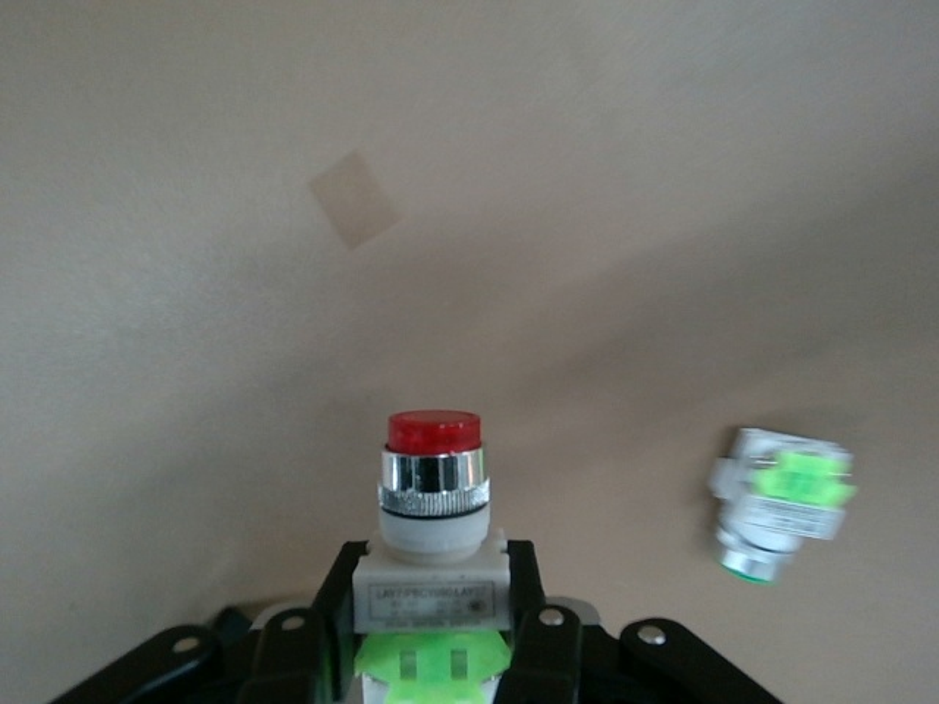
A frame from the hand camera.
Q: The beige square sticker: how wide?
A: About 24 millimetres
